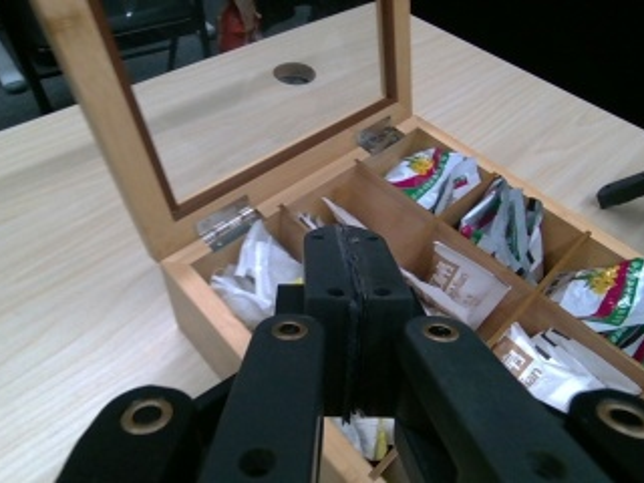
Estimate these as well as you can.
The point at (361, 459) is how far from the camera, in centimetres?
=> 18.5 cm.
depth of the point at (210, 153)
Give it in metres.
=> 0.247 m.
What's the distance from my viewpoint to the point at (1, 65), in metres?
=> 1.488 m.
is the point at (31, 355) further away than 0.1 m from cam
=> Yes.
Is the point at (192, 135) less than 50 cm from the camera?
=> Yes.
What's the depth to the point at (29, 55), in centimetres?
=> 97.6 cm.
